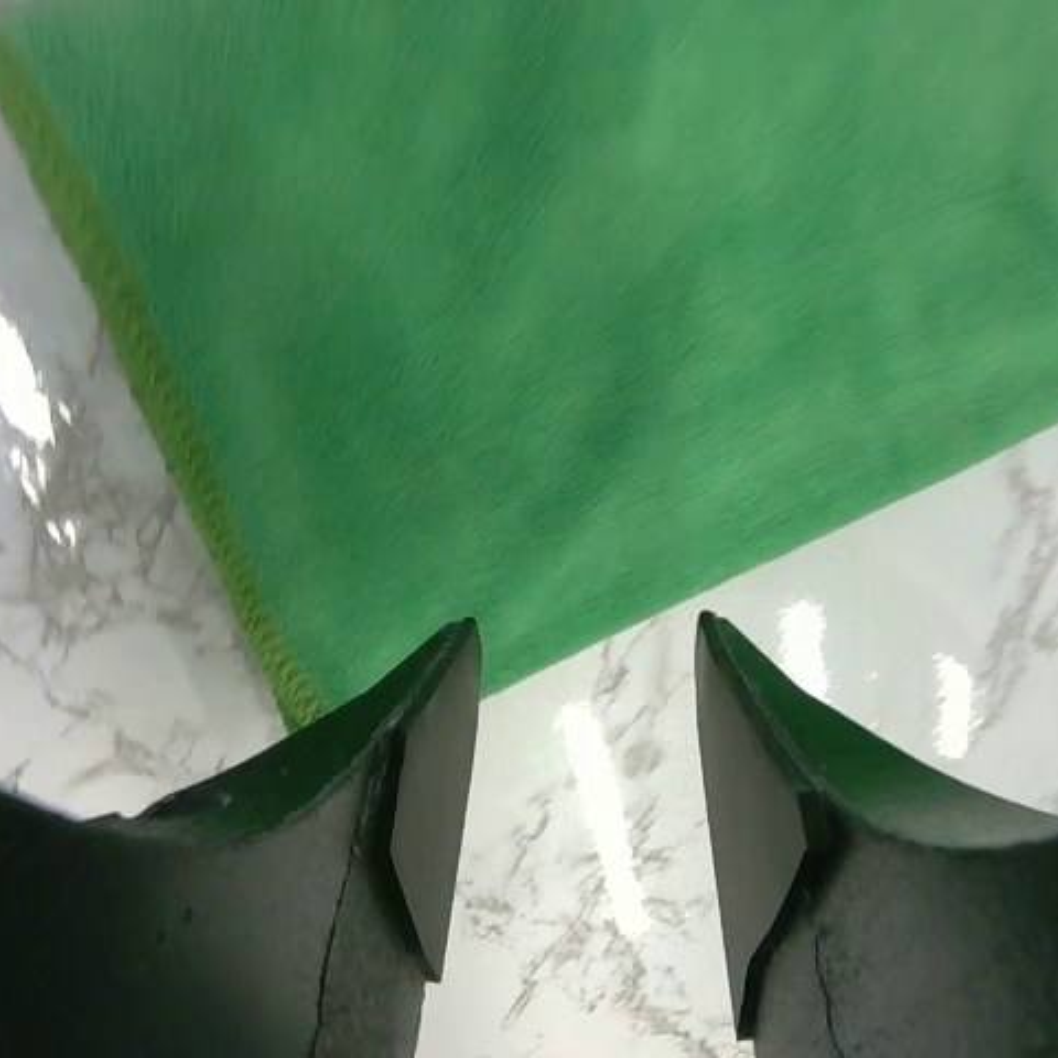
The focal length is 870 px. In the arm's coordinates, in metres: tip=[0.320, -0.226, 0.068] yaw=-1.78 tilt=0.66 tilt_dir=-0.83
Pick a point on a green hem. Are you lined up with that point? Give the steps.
Green hem: pixel (67, 197)
Going straight down, the gripper lands at: (502, 555)
Error right in the picture ≈ -0.069 m
Error up in the picture ≈ 0.072 m
Picture right, in the arm's axes = (cos(yaw), sin(yaw)) = (cos(-1.78), sin(-1.78)) = (-0.208, -0.978)
Picture up, in the arm's axes = (-sin(yaw), cos(yaw)) = (0.978, -0.208)
Move = error right × picture right + error up × picture up = -0.069 × (-0.208, -0.978) + 0.072 × (0.978, -0.208) = (0.085, 0.053) m
Goal = tip + move = (0.320, -0.226) + (0.085, 0.053) = (0.405, -0.173) m
Distance to move = √(0.085² + 0.053²) = 0.100 m
Lined up (within 0.02 m)? 0.100 ≥ 0.02, so no
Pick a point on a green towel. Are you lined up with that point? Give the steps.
Green towel: pixel (527, 314)
Going straight down, the gripper lands at: (502, 555)
Error right in the picture ≈ 0.008 m
Error up in the picture ≈ 0.051 m
Picture right, in the arm's axes = (cos(yaw), sin(yaw)) = (cos(-1.78), sin(-1.78)) = (-0.208, -0.978)
Picture up, in the arm's axes = (-sin(yaw), cos(yaw)) = (0.978, -0.208)
Move = error right × picture right + error up × picture up = 0.008 × (-0.208, -0.978) + 0.051 × (0.978, -0.208) = (0.048, -0.018) m
Goal = tip + move = (0.320, -0.226) + (0.048, -0.018) = (0.368, -0.244) m
Distance to move = √(0.048² + (-0.018)²) = 0.051 m
Lined up (within 0.02 m)? 0.051 ≥ 0.02, so no
